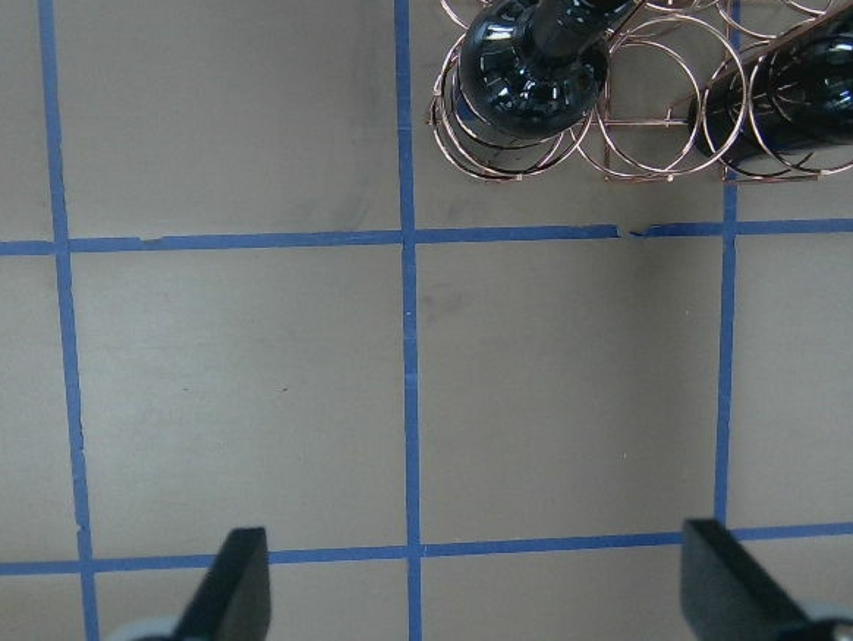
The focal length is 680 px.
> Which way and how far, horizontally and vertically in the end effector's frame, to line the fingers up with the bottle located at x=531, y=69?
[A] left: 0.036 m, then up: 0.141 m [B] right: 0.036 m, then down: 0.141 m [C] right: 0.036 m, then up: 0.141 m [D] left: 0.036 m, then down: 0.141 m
C
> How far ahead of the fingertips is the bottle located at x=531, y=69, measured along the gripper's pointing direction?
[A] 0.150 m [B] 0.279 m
A
